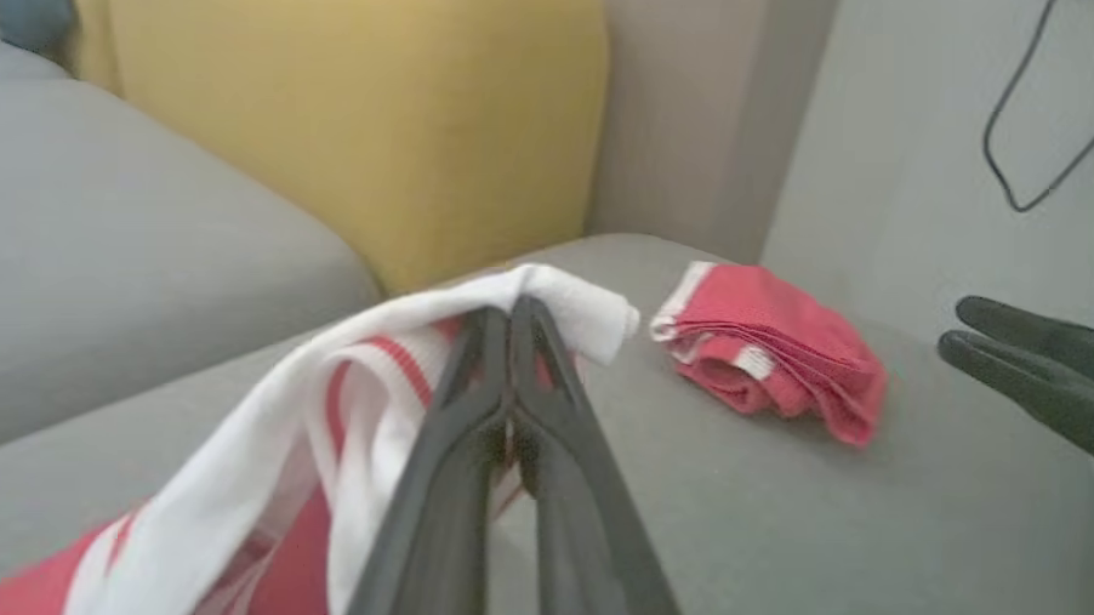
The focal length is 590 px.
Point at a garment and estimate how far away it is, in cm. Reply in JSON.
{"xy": [762, 345], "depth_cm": 38.7}
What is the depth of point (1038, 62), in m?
0.684
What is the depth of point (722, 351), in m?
0.393
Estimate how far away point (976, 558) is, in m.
0.326
